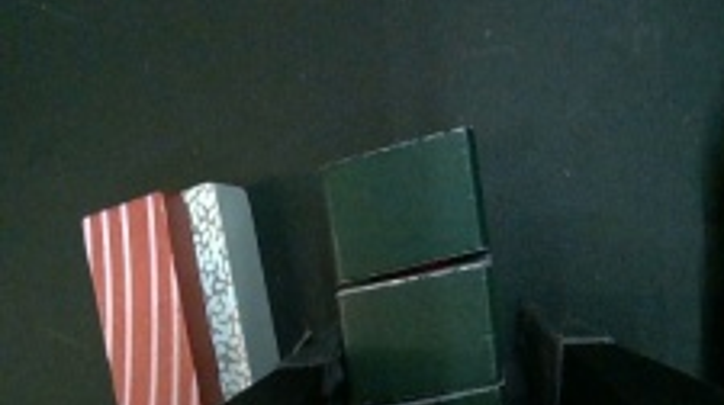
- Sliding the dark green block at 419,323 straight sideways in the image until it meets the red-striped block at 162,323, which direction would it travel: right or left?
- left
- If I want a cropped picture showing the dark green block at 419,323 without the red-striped block at 162,323, should I cut from the right or left side?
- left
